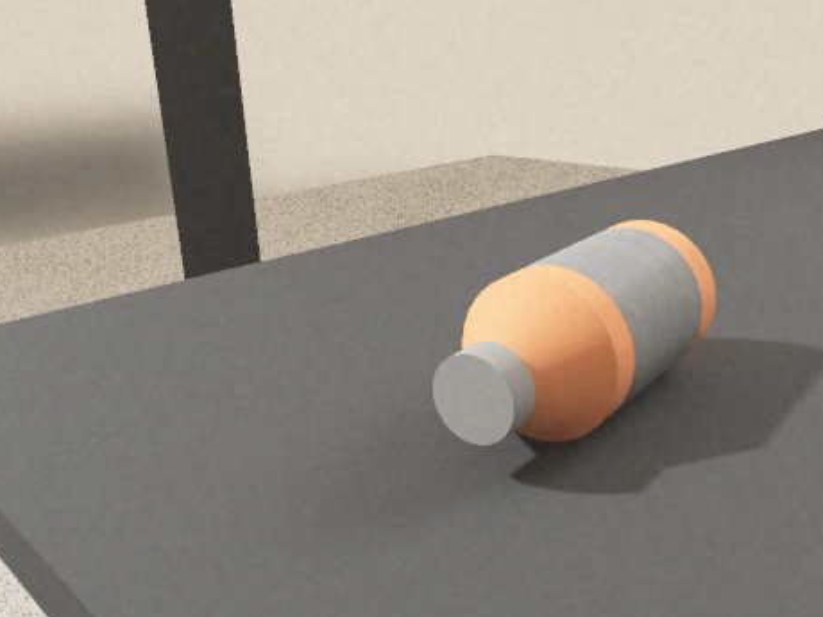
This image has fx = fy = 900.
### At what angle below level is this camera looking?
About 18 deg

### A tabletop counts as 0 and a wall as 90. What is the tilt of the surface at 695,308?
About 84 deg

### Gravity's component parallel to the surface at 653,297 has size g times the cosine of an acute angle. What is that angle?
About 31 deg

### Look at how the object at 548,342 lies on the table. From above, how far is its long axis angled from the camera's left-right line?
About 53 deg

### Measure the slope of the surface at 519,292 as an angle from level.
About 34 deg

